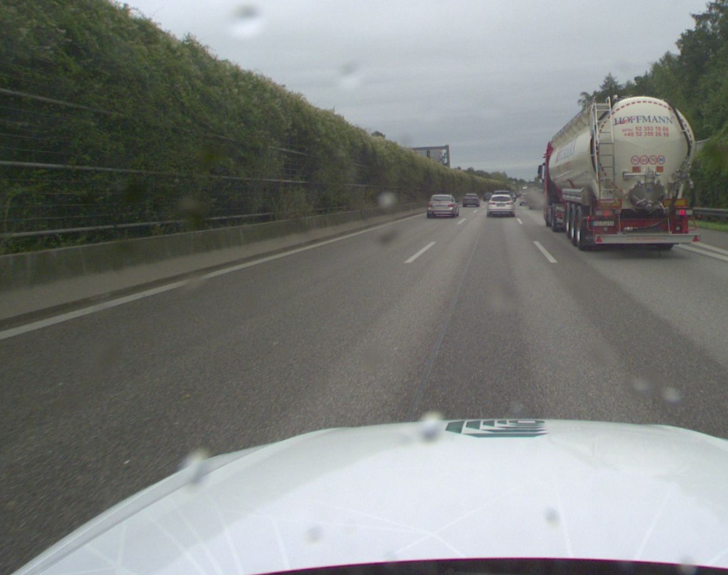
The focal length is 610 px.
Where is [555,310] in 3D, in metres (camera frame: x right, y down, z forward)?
(2.46, 0.30, 7.58)

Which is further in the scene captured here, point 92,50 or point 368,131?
point 368,131

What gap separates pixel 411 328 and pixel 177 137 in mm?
8538

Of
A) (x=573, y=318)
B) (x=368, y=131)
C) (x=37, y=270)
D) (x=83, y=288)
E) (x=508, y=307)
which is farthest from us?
(x=368, y=131)

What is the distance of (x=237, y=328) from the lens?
24.9 feet

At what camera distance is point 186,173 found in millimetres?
13260

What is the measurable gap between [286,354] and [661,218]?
36.4ft

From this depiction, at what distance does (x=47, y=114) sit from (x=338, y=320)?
596cm

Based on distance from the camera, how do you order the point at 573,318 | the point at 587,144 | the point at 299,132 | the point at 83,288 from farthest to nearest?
1. the point at 299,132
2. the point at 587,144
3. the point at 83,288
4. the point at 573,318

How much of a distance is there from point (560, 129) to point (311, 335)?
15546mm

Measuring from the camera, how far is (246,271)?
1316cm

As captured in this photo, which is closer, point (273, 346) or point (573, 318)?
point (273, 346)

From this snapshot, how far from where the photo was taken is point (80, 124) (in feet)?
34.6

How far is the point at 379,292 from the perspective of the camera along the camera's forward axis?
9.66 metres

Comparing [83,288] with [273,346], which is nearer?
[273,346]

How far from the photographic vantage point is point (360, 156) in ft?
94.5

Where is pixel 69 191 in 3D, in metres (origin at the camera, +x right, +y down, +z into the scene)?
(-4.61, -1.62, 10.85)

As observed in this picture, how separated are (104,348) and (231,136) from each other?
379 inches

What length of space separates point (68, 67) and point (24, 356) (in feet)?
18.7

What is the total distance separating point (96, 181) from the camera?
1125cm

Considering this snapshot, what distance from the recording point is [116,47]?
1128cm

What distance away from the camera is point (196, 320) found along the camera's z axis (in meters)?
8.20

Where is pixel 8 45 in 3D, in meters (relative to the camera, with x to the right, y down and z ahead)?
(-4.75, -3.33, 9.06)
